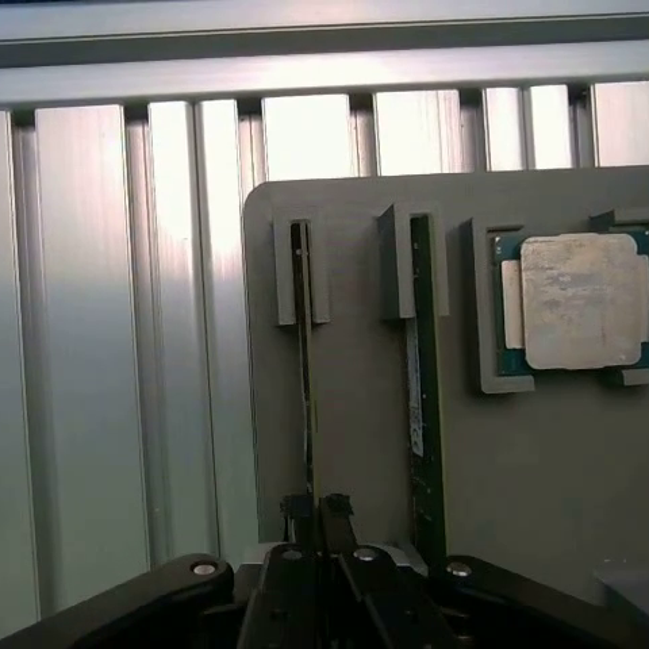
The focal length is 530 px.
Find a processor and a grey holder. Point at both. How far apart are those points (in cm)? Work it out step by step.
Processor: at (578, 299), depth ≈ 16.8 cm
Grey holder: at (523, 473), depth ≈ 18.1 cm
Gap across the image ≈ 6.0 cm
Depth gap = 18.1 − 16.8 = 1.3 cm
Total distance = √(gap across the image² + depth gap²) = √(6.0² + 1.3²) = 6.1 cm
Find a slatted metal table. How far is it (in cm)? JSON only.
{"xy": [52, 379], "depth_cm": 18.6}
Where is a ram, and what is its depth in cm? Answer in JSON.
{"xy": [307, 379], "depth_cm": 16.8}
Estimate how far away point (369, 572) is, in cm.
9.9
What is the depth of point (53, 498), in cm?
18.6
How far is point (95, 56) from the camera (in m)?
0.188
